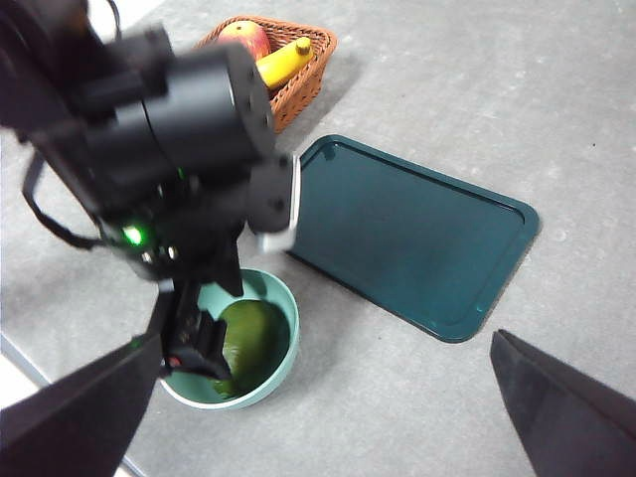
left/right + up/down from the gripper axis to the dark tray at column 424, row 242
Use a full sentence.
To line the gripper up with the dark tray at column 424, row 242 in its own frame, it should move 9.5cm to the right and 9.0cm down.
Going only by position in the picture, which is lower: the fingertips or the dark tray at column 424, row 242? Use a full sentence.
The fingertips are lower in the picture.
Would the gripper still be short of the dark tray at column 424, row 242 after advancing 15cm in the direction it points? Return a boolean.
true
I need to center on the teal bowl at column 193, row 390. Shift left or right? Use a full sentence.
The teal bowl at column 193, row 390 lies to the gripper's left.
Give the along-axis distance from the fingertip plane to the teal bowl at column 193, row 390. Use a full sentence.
Ignoring sideways offset, the teal bowl at column 193, row 390 is ahead of the fingertips along the gripper's axis by 17.9cm.
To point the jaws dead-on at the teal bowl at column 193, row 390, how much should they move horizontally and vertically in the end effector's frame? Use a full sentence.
The in-plane displacement from the gripper axis to the teal bowl at column 193, row 390 amounts to 10.4cm to the left and 16.5cm down.
